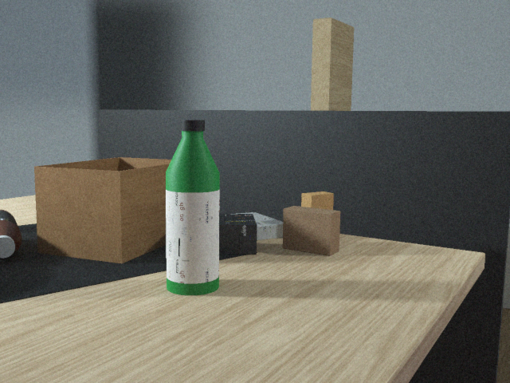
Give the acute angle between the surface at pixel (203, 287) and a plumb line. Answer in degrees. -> 0°
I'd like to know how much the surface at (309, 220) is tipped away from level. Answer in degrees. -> 90°
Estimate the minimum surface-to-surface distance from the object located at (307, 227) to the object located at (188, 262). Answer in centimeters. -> 20.9 cm
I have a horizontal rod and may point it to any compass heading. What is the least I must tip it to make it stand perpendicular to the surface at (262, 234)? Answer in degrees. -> 0°
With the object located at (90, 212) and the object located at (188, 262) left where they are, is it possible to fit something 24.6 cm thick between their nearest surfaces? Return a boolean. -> false
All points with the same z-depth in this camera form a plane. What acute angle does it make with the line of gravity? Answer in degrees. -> 8°
